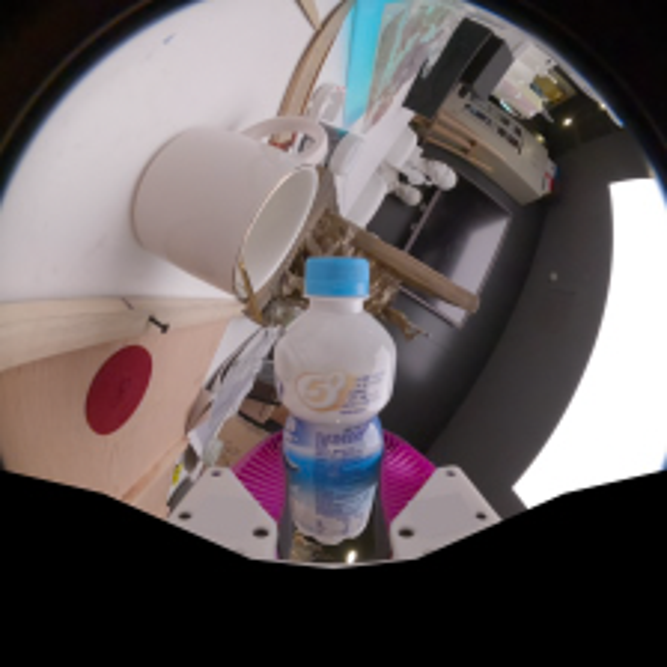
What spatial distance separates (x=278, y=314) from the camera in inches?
16.46

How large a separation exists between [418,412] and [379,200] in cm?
225.7

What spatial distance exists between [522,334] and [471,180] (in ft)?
5.686

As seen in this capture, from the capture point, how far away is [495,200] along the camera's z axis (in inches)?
85.54

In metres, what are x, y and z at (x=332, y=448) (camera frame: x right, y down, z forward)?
(-0.001, 0.050, 0.105)

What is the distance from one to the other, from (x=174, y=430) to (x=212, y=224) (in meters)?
0.382

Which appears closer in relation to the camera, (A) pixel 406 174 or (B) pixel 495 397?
(A) pixel 406 174

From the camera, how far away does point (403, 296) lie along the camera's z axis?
2465 mm

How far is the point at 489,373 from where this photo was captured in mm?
2481

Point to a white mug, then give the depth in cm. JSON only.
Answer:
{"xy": [227, 198], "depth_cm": 9.2}

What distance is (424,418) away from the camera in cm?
274.7

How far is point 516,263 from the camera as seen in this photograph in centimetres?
236.9

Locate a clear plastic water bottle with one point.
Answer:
(332,382)

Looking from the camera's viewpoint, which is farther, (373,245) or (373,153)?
(373,153)

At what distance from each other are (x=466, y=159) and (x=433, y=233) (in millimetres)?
1143

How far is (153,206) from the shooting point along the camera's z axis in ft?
0.303

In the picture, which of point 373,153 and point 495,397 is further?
point 495,397

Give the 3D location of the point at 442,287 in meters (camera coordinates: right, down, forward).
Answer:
(0.214, -0.090, 0.486)

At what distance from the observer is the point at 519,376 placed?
202.6cm
